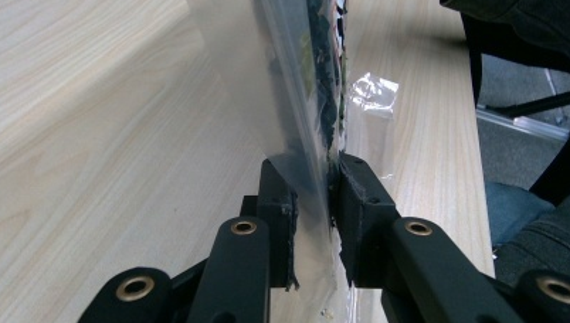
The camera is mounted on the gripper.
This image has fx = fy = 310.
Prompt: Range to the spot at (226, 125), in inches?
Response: The range from the camera to the spot at (226, 125) is 8 in.

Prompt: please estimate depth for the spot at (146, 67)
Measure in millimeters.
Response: From where the picture was taken, the spot at (146, 67) is about 232 mm away.

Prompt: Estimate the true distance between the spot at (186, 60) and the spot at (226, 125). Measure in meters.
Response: Measured in 3D, the distance from the spot at (186, 60) to the spot at (226, 125) is 0.08 m.

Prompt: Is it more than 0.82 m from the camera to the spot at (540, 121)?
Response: yes

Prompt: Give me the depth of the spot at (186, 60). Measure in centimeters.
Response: The distance between the lens and the spot at (186, 60) is 24 cm.

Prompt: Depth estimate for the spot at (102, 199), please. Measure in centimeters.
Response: From the viewpoint of this photo, the spot at (102, 199) is 16 cm away.

